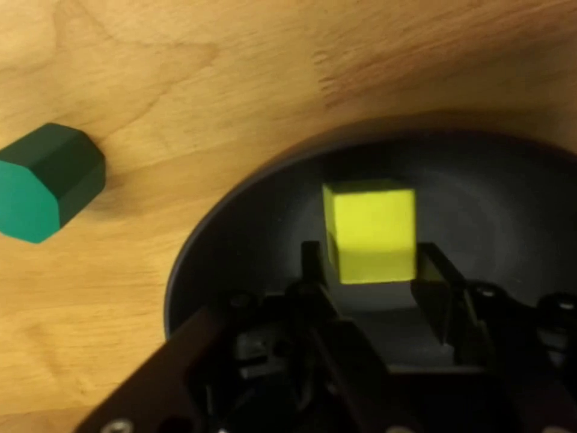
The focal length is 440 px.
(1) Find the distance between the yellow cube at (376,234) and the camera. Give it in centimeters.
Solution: approx. 15.5 centimeters
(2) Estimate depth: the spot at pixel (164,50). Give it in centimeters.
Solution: approx. 17.4 centimeters
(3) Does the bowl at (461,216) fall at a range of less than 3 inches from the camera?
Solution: no
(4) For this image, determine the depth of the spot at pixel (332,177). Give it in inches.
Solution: approx. 7.2 inches
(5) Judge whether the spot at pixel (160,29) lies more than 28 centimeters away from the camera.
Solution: no
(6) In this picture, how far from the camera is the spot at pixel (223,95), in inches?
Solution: approx. 7.1 inches
